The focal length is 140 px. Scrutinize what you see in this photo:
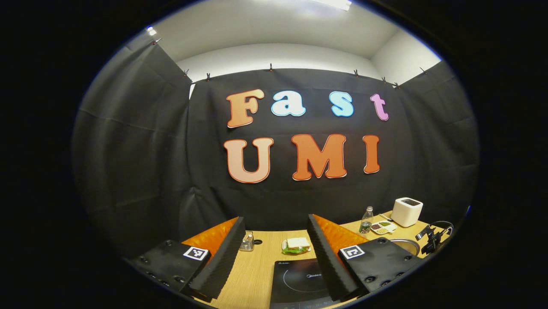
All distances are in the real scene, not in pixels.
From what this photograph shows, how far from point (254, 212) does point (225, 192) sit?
0.756 feet

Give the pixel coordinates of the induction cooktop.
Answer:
(299, 279)

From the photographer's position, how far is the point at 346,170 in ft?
2.445

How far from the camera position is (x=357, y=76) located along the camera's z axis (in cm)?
88.5

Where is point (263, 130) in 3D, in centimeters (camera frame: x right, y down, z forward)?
(-6.0, -17.1, 77.6)

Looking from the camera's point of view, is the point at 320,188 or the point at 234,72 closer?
the point at 320,188

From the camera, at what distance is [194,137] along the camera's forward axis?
761 millimetres

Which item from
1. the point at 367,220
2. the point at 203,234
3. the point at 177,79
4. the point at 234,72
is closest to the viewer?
the point at 203,234

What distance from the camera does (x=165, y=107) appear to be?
0.553 m

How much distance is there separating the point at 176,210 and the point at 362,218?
0.940 m

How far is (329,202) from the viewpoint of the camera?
746 mm

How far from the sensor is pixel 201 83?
0.898 m

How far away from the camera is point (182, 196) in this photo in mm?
599

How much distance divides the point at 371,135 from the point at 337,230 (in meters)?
0.907

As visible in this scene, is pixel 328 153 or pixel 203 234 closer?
pixel 203 234

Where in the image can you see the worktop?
[252, 274]

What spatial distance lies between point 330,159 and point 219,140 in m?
0.673

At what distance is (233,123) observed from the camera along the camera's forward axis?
2.596ft

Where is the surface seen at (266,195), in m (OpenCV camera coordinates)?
(-0.046, 0.265, 0.780)
